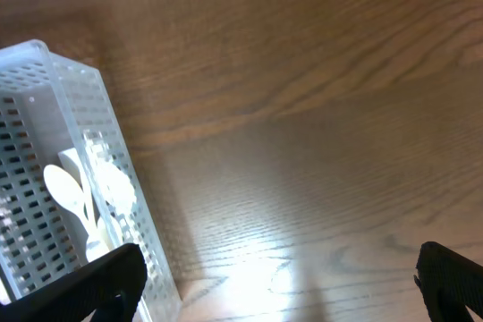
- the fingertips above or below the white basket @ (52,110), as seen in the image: below
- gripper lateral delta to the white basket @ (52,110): left by 271 mm
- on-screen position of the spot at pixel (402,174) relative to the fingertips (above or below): above
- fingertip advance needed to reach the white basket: 266 mm
